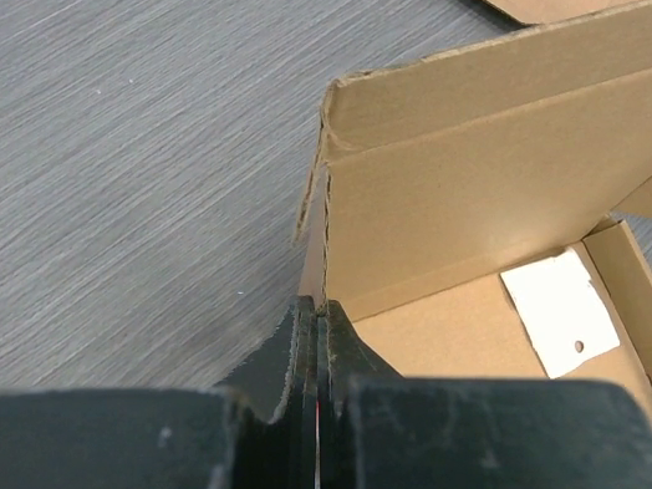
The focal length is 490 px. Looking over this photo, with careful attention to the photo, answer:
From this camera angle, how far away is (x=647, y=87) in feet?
0.481

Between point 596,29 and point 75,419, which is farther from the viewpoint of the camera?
point 596,29

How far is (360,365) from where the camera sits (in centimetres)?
9.1

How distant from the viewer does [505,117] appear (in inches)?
5.21

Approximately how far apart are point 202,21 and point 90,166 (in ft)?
0.406

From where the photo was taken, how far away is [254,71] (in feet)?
1.051

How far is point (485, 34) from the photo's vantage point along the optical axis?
348mm

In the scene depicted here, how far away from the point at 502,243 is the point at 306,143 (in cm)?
13.6

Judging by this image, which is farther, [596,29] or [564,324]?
[564,324]

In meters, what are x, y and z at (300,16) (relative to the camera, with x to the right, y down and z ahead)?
(-0.018, -0.157, 0.337)

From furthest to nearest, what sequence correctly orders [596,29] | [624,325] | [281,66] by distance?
[281,66] > [624,325] > [596,29]

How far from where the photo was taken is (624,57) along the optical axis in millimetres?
128

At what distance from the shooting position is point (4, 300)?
0.860ft

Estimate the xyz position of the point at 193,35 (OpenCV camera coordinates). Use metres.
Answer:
(-0.088, -0.139, 0.324)

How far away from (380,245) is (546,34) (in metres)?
0.093

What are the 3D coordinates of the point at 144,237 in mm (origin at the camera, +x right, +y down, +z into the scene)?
(-104, -4, 280)

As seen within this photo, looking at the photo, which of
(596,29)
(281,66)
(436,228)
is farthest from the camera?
(281,66)

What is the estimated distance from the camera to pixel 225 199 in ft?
0.958

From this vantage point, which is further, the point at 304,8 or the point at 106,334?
the point at 304,8

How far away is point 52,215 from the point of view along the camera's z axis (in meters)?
0.278

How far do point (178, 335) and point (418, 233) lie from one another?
15.0 centimetres

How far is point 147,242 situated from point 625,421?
10.87 inches

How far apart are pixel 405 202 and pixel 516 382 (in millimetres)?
125
